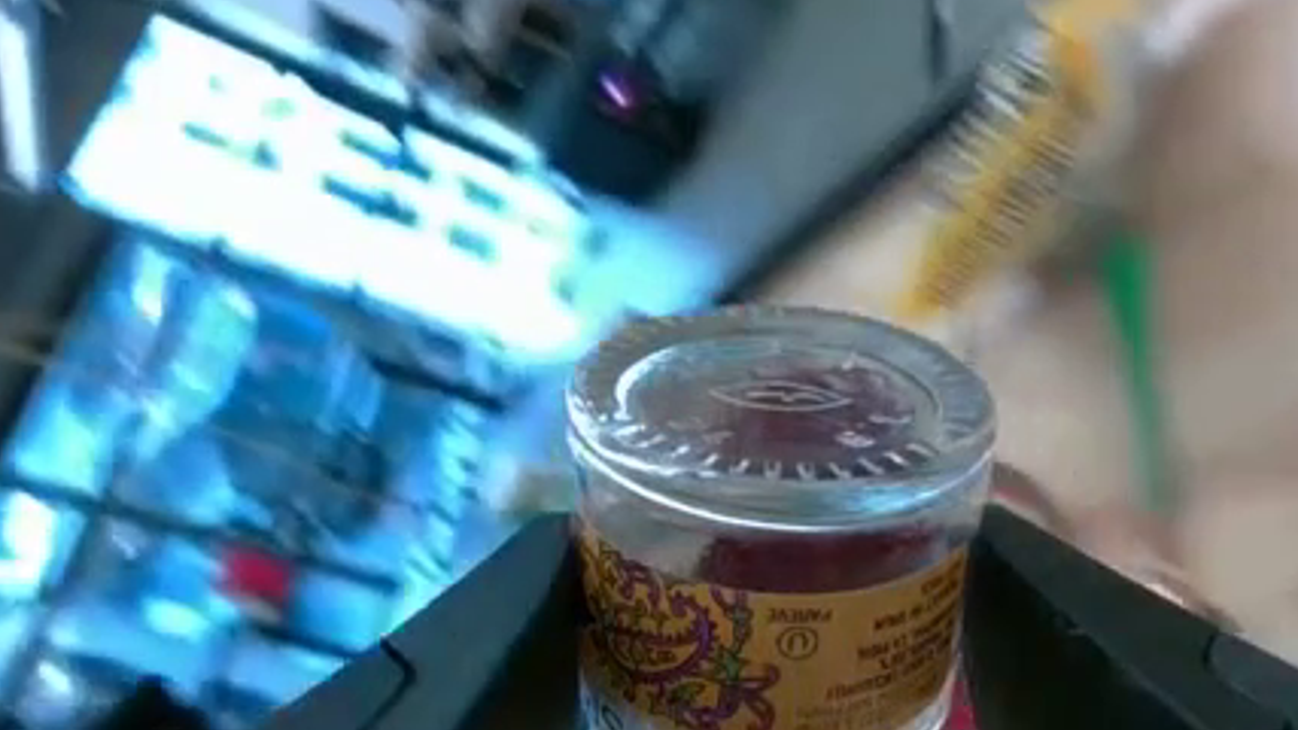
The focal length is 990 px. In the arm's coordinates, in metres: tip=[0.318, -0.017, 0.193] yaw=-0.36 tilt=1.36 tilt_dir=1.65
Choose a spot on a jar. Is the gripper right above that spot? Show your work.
Jar: at (773, 600)
Spot straight below the gripper: right of the picture
Error right in the picture ≈ 0.017 m, ignoring height (the point only appears left of the landing spot because of the viewpoint)
Error up in the picture ≈ -0.016 m
Picture right, in the arm's axes = (cos(yaw), sin(yaw)) = (cos(-0.36), sin(-0.36)) = (0.936, -0.352)
Picture up, in the arm's axes = (-sin(yaw), cos(yaw)) = (0.352, 0.936)
Move = error right × picture right + error up × picture up = 0.017 × (0.936, -0.352) + (-0.016) × (0.352, 0.936) = (0.010, -0.021) m
Goal = tip + move = (0.318, -0.017) + (0.010, -0.021) = (0.328, -0.038) m
Length of the move = √(0.010² + (-0.021)²) = 0.023 m
Lined up (within 0.02 m)? 0.023 ≥ 0.02, so no
